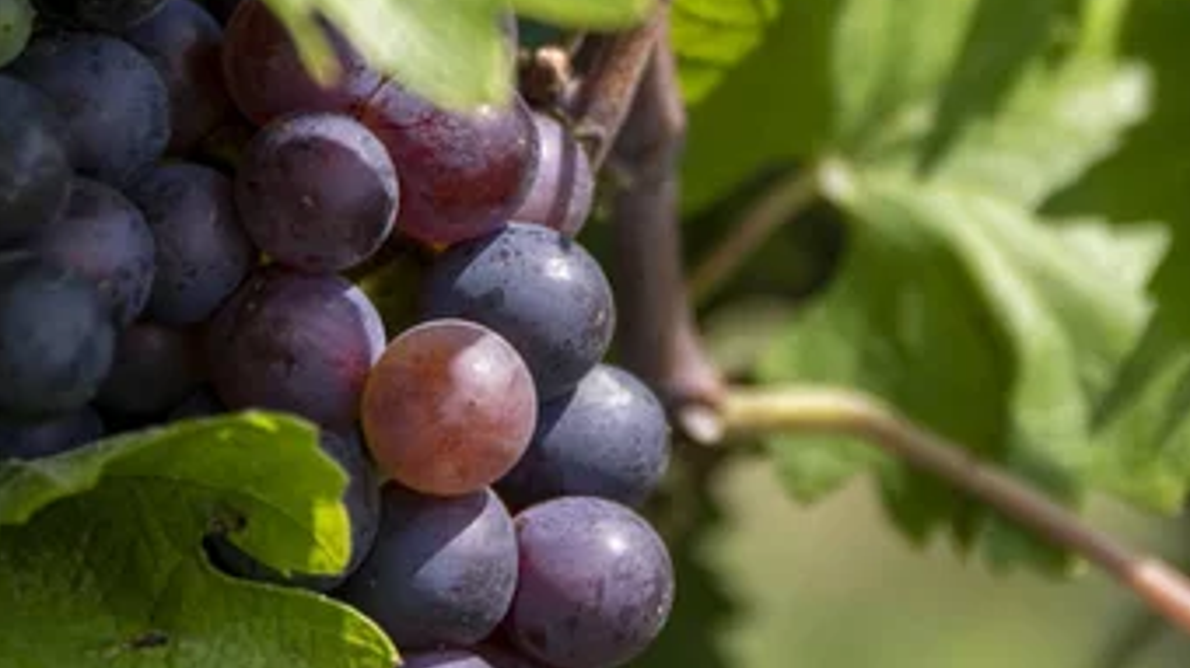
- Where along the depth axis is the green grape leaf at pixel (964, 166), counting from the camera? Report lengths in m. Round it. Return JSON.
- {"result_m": 0.43}
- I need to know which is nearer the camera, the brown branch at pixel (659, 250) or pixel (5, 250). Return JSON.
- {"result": "pixel (5, 250)"}
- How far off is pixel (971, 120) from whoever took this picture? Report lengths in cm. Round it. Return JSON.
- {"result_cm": 43}
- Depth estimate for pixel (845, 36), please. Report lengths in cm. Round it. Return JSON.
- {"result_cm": 41}
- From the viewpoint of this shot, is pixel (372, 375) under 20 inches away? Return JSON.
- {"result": true}
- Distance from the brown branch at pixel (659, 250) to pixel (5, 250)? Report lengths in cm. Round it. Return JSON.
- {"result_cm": 9}
